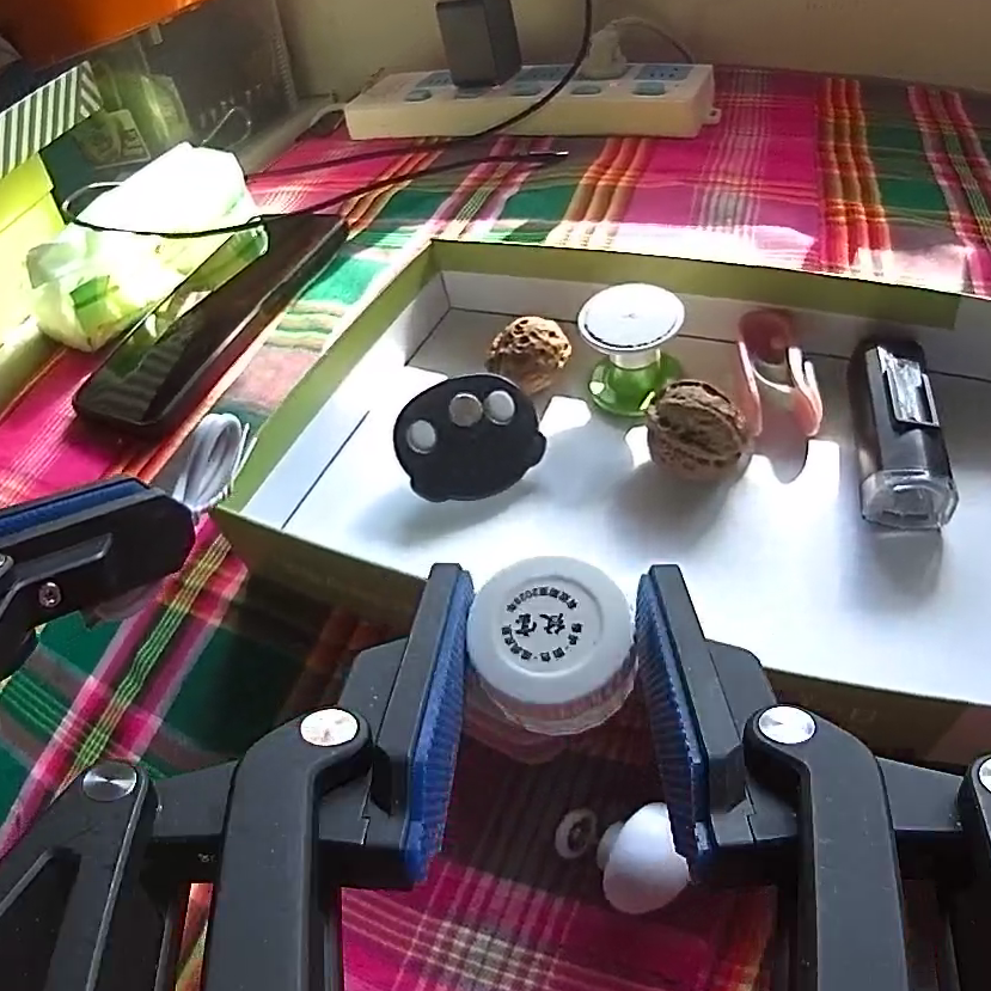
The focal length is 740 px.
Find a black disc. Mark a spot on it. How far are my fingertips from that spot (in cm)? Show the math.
Where the fingertips would meet: at (552, 604), depth: about 12.9 cm
Black disc: at (466, 440), depth: about 22.5 cm
Forward = object depth - fingertip depth = 22.5 - 12.9 = 9.6 cm
Right of the fingertips: about -2.5 cm
Down from the fingertips: about -2.5 cm
Straight-line distance = sqrt(forward^2 + right^2 + down^2) = sqrt(9.6^2 + (-2.5)^2 + (-2.5)^2) = 10.2 cm
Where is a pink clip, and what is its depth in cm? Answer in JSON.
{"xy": [775, 378], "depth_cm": 23.1}
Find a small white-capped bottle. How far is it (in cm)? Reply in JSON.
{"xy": [550, 635], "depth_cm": 10.8}
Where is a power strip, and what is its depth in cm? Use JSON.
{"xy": [530, 103], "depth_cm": 44.0}
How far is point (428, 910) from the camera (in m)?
0.140
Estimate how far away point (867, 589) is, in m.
0.185
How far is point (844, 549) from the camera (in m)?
0.195
